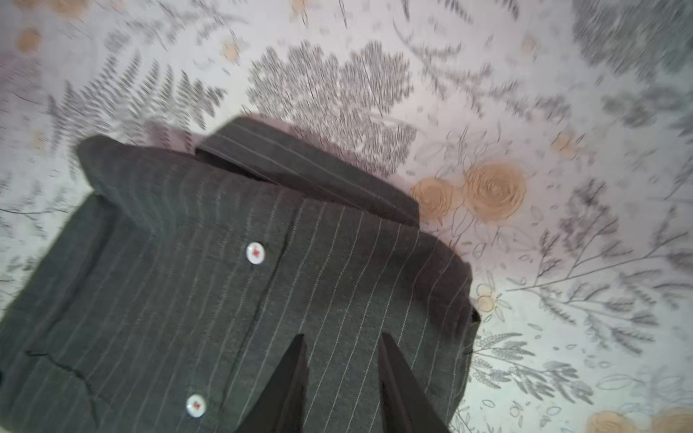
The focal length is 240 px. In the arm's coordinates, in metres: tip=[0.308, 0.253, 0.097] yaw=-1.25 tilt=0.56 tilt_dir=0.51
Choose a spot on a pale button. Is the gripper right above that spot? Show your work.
Pale button: pixel (196, 405)
Spot straight below the gripper: (349, 312)
Offset right in the picture ≈ -0.087 m
Offset up in the picture ≈ -0.049 m
Picture right, in the arm's axes = (cos(yaw), sin(yaw)) = (cos(-1.25), sin(-1.25)) = (0.315, -0.949)
Picture up, in the arm's axes = (-sin(yaw), cos(yaw)) = (0.949, 0.315)
Move = offset right · picture right + offset up · picture up = -0.087 · (0.315, -0.949) + (-0.049) · (0.949, 0.315) = (-0.074, 0.067) m
New position = tip + move = (0.308, 0.253) + (-0.074, 0.067) = (0.234, 0.320) m
Distance to move = √((-0.074)² + 0.067²) = 0.100 m
Lined up (within 0.02 m)? 0.100 ≥ 0.02, so no
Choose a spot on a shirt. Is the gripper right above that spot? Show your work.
Shirt: pixel (145, 318)
Spot straight below the gripper: (349, 312)
Offset right in the picture ≈ -0.129 m
Offset up in the picture ≈ -0.008 m
Picture right, in the arm's axes = (cos(yaw), sin(yaw)) = (cos(-1.25), sin(-1.25)) = (0.315, -0.949)
Picture up, in the arm's axes = (-sin(yaw), cos(yaw)) = (0.949, 0.315)
Move = offset right · picture right + offset up · picture up = -0.129 · (0.315, -0.949) + (-0.008) · (0.949, 0.315) = (-0.048, 0.120) m
New position = tip + move = (0.308, 0.253) + (-0.048, 0.120) = (0.260, 0.373) m
Distance to move = √((-0.048)² + 0.120²) = 0.129 m
Lined up (within 0.02 m)? 0.129 ≥ 0.02, so no
